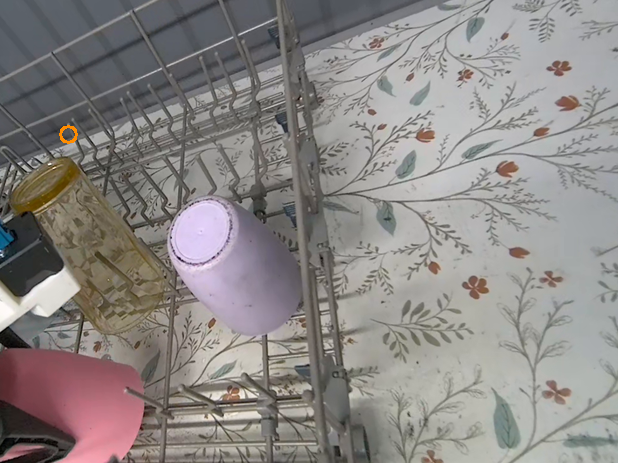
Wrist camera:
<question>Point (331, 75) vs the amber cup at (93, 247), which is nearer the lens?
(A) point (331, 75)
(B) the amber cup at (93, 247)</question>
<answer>B</answer>
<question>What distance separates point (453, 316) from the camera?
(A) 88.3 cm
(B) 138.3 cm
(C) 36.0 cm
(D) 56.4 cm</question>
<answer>C</answer>
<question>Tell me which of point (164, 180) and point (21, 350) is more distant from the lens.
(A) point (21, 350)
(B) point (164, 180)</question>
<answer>B</answer>
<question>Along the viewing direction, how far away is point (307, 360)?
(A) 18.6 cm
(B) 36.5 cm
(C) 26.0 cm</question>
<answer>B</answer>
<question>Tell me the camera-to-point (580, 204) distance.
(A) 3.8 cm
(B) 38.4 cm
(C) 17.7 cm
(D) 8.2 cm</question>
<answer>B</answer>
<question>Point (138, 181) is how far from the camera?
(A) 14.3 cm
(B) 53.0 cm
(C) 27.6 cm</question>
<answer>B</answer>
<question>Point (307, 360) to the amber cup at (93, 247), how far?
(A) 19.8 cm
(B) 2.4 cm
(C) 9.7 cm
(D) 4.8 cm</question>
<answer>A</answer>
